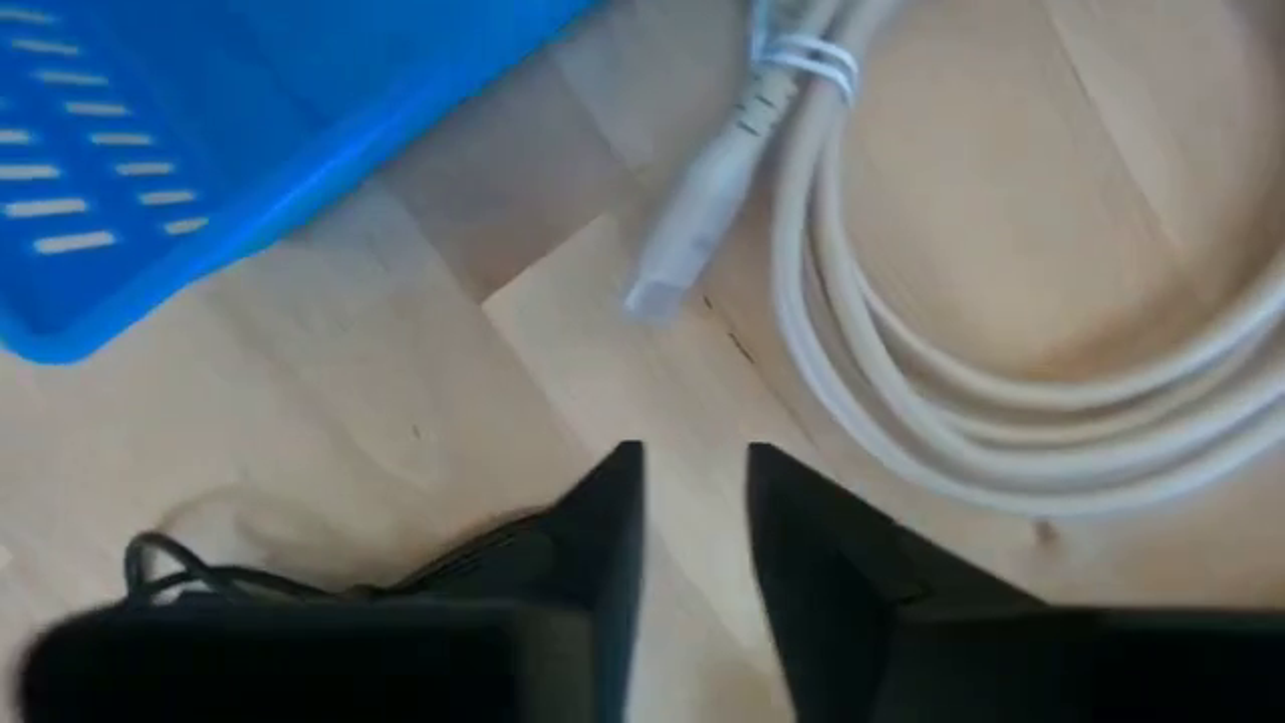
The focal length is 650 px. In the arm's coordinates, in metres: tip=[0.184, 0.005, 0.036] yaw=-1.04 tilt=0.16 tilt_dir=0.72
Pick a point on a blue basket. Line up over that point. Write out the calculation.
Blue basket: pixel (203, 113)
Going straight down, the gripper lands at: (690, 392)
Error right in the picture: about -0.110 m
Error up in the picture: about 0.064 m
Picture right, in the arm's axes = (cos(yaw), sin(yaw)) = (cos(-1.04), sin(-1.04)) = (0.506, -0.862)
Picture up, in the arm's axes = (-sin(yaw), cos(yaw)) = (0.862, 0.506)
Move = error right * picture right + error up * picture up = -0.110 * (0.506, -0.862) + 0.064 * (0.862, 0.506) = (0.000, 0.127) m
New position = tip + move = (0.184, 0.005) + (0.000, 0.127) = (0.184, 0.132) m
Distance to move = sqrt(0.000^2 + 0.127^2) = 0.127 m
Lined up before moving (within 0.02 m)? 0.127 >= 0.02, so no
